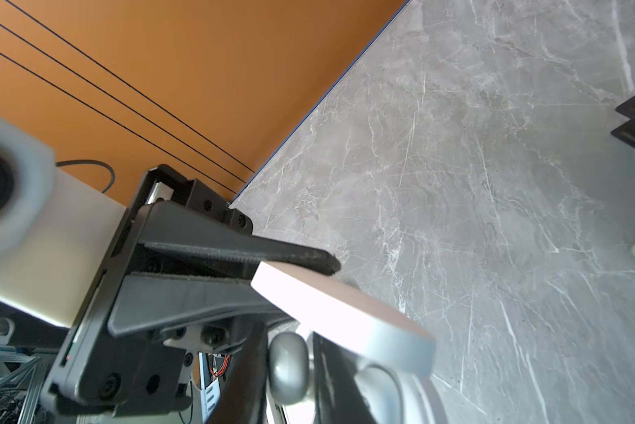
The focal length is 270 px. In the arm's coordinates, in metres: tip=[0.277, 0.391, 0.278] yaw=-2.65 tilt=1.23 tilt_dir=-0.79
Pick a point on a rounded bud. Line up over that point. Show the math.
Rounded bud: at (287, 369)
Where the gripper would land: (463, 376)
Offset right in the picture ~ 0.007 m, ignoring height (the point only appears left of the landing spot because of the viewpoint)
Offset up in the picture ~ -0.010 m, ignoring height (the point only appears above the landing spot because of the viewpoint)
Picture right, in the arm's axes = (cos(yaw), sin(yaw)) = (cos(-2.65), sin(-2.65)) = (-0.882, -0.472)
Picture up, in the arm's axes = (-sin(yaw), cos(yaw)) = (0.472, -0.882)
Move = offset right * picture right + offset up * picture up = 0.007 * (-0.882, -0.472) + (-0.010) * (0.472, -0.882) = (-0.011, 0.006) m
Goal = tip + move = (0.277, 0.391) + (-0.011, 0.006) = (0.266, 0.397) m
Length of the move = sqrt((-0.011)**2 + 0.006**2) = 0.013 m
Already lined up (within 0.02 m)? 0.013 < 0.02, so yes
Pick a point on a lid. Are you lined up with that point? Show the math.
Lid: at (331, 309)
Where the gripper would land: (463, 376)
Offset right in the picture ~ 0.030 m, ignoring height (the point only appears left of the landing spot because of the viewpoint)
Offset up in the picture ~ 0.000 m
Picture right, in the arm's axes = (cos(yaw), sin(yaw)) = (cos(-2.65), sin(-2.65)) = (-0.882, -0.472)
Picture up, in the arm's axes = (-sin(yaw), cos(yaw)) = (0.472, -0.882)
Move = offset right * picture right + offset up * picture up = 0.030 * (-0.882, -0.472) + 0.000 * (0.472, -0.882) = (-0.026, -0.014) m
Goal = tip + move = (0.277, 0.391) + (-0.026, -0.014) = (0.251, 0.377) m
Length of the move = sqrt((-0.026)**2 + (-0.014)**2) = 0.030 m
Lined up (within 0.02 m)? 0.030 >= 0.02, so no
